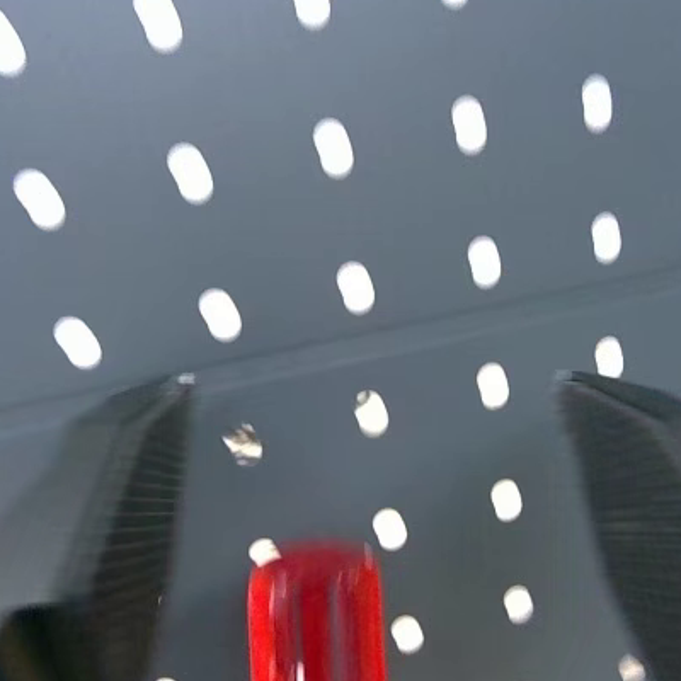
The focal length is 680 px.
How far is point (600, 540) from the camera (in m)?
0.092
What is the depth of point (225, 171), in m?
0.111
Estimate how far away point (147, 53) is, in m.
0.106
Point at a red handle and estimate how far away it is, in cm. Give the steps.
Location: (315, 635)
Opposite edges: (247, 642), (383, 638)
Span in the image = √((383 - 247)² + (642 - 638)²) = 136 px
Actual span ≈ 2.1 cm
Depth = focal length × actual span / span in the image = 680 × 2.1 / 136 = 10.5 cm
